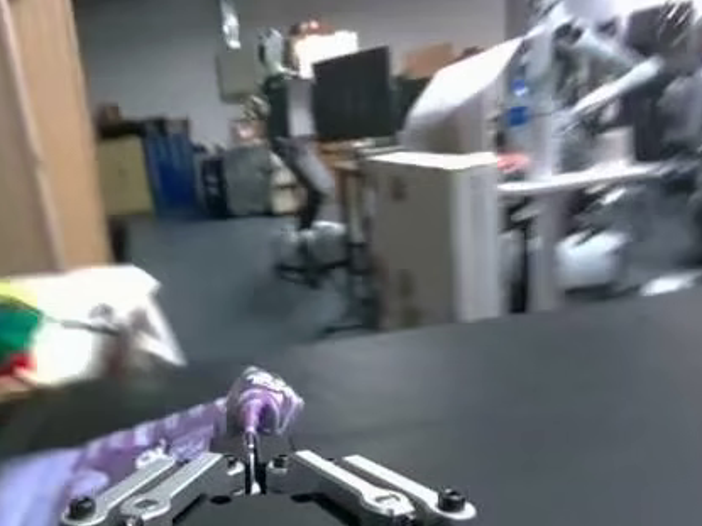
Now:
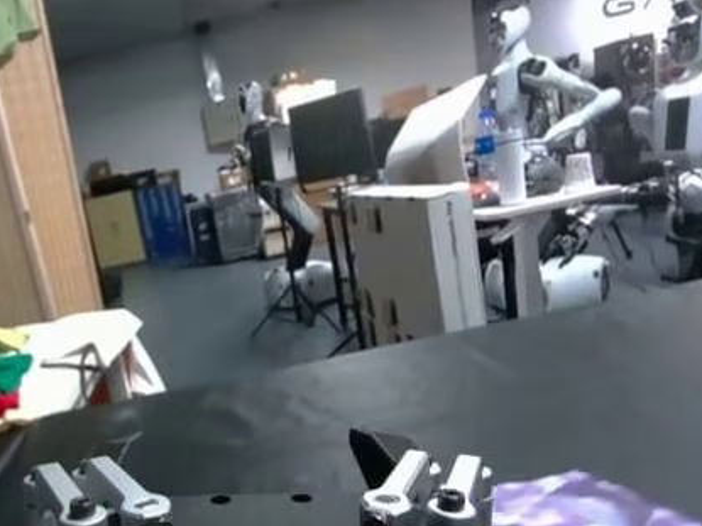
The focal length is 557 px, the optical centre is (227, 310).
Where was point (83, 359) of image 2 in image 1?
[101, 322]
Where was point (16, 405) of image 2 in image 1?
[33, 367]
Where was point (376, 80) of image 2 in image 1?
[400, 34]
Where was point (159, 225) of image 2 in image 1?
[167, 175]
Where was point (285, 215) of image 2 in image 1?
[298, 174]
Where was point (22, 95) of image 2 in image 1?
[36, 32]
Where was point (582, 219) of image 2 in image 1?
[606, 197]
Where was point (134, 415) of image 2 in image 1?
[154, 388]
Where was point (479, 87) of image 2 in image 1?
[512, 51]
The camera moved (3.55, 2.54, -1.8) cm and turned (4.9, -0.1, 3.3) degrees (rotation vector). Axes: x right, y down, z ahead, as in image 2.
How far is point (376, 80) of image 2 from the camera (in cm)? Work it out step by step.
Same point in image 1: (400, 34)
Lens distortion: small
Without the rotation = (400, 34) rotated by (-4.9, 0.1, -3.3) degrees = (380, 82)
Parallax in x = 380 - 376 = 4 px, too small to triangulate
Depth ≈ 654.1 cm
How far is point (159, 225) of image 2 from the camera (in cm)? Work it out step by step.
Same point in image 1: (167, 175)
Lens distortion: small
Without the rotation = (167, 175) rotated by (-4.9, 0.1, -3.3) degrees = (163, 228)
Parallax in x = 163 - 159 = 4 px, too small to triangulate
Depth ≈ 740.8 cm
